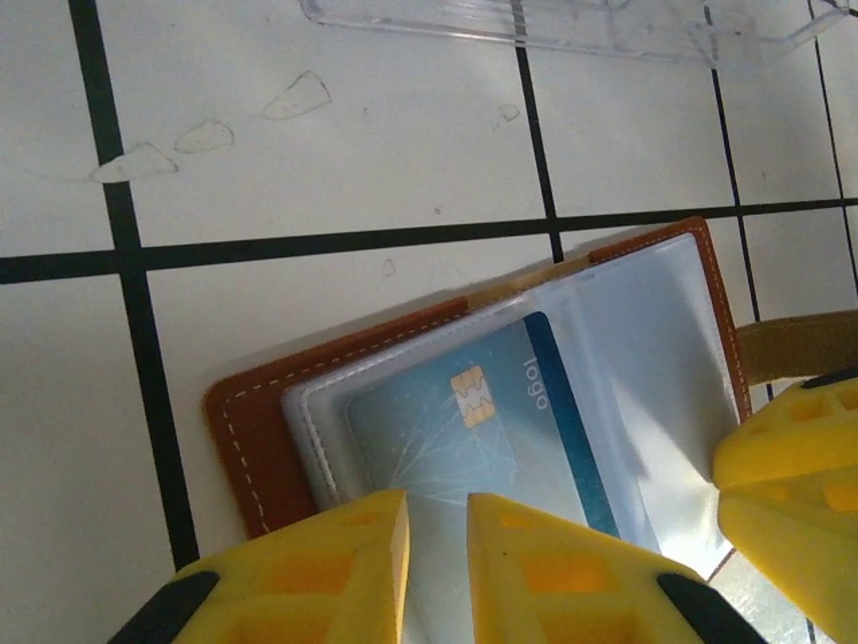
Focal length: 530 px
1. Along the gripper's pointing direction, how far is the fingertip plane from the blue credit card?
16 millimeters
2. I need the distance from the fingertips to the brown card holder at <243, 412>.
38 millimeters
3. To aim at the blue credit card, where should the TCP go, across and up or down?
2 millimeters right and 7 millimeters up
